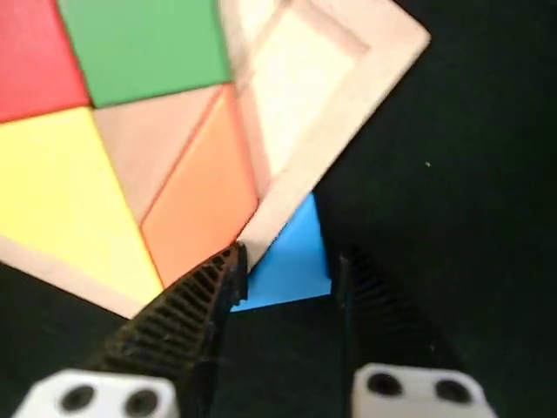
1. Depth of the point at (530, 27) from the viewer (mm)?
100
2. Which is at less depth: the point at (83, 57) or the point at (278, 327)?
point at (83, 57)
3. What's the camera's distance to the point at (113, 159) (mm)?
107
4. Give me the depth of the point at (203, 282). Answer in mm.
107
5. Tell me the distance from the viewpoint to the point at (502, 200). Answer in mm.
119
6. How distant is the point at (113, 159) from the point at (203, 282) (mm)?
41
